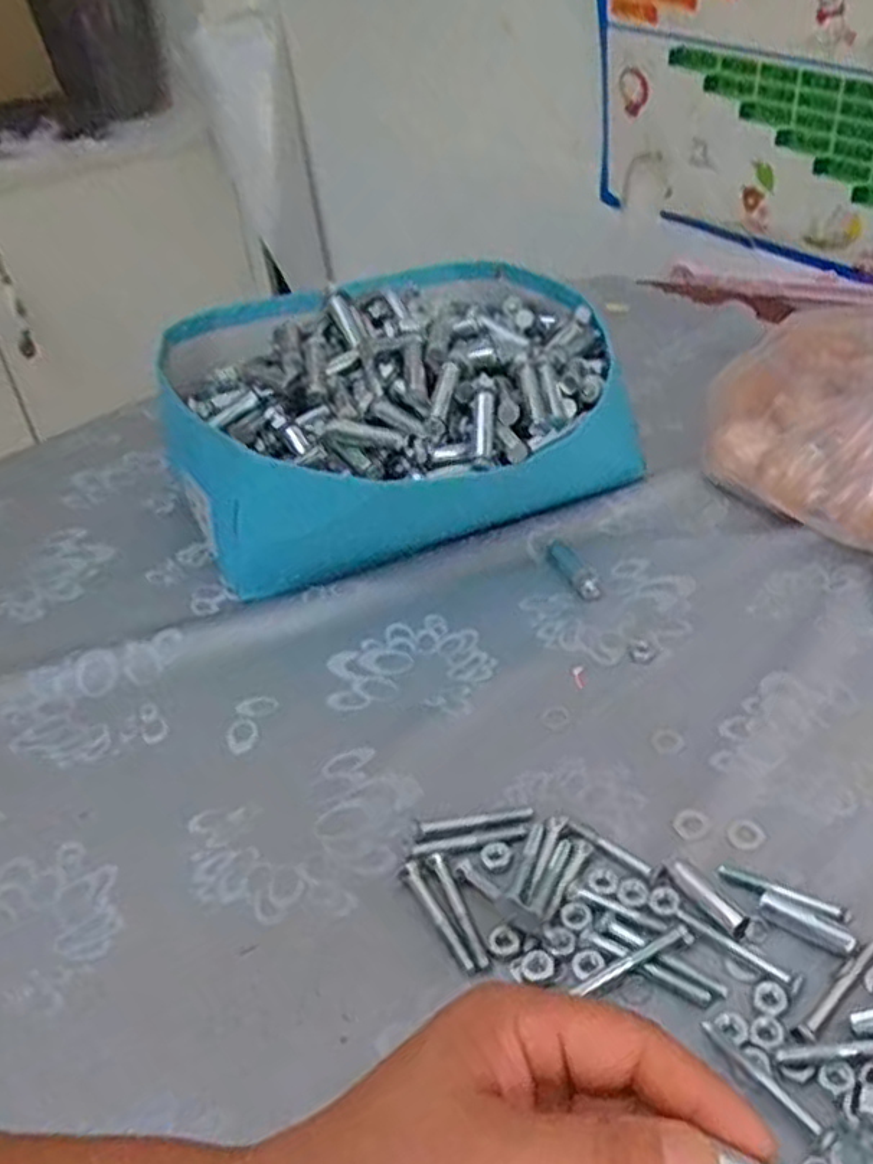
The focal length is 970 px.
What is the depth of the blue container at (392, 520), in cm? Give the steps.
Endpoints: (174, 477), (609, 336)
Actual span ≈ 29.6 cm
Apparent span = √((609 − 174)² + (477 − 336)²) = 457 px
Distance from the camera = focal length × actual span / apparent span = 970 × 29.6 / 457 = 62.8 cm
